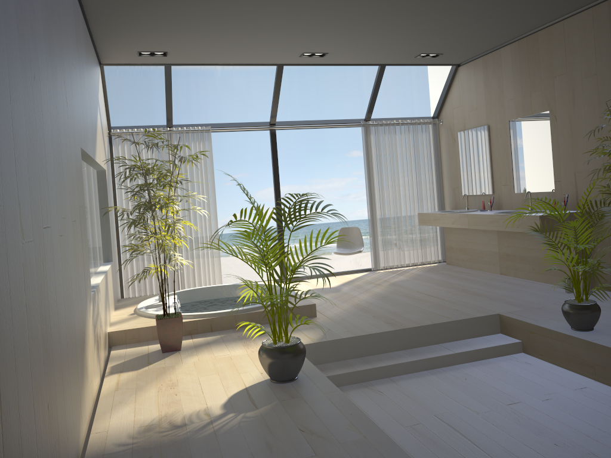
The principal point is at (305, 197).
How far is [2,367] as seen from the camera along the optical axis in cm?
135

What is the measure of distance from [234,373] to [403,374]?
1307 millimetres

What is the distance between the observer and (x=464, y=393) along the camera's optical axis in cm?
354

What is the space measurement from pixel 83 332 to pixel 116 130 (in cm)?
394

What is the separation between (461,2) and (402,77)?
13.2 meters

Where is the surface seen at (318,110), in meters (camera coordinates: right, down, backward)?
(0.43, -2.92, -17.63)

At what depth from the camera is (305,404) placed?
2883 mm

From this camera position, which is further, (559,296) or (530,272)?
(530,272)

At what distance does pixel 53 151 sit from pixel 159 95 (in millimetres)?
14861

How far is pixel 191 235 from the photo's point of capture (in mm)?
6627

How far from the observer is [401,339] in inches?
168

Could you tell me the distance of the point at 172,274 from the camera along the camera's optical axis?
654 cm

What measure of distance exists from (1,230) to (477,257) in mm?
6251

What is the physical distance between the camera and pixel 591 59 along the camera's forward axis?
5074 mm

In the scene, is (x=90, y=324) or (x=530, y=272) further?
(x=530, y=272)

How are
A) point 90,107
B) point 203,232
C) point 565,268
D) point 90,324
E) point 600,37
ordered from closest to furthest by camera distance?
point 90,324 → point 90,107 → point 600,37 → point 565,268 → point 203,232

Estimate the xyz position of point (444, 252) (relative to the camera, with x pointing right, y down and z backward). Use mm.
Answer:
(2013, 802, -7665)

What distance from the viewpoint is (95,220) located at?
451 cm

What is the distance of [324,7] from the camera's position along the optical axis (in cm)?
459

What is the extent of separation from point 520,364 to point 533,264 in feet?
6.91

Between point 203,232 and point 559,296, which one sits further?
point 203,232

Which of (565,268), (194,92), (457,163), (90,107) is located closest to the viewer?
(90,107)

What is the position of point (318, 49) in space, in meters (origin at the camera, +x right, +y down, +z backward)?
(0.14, -1.65, -5.92)
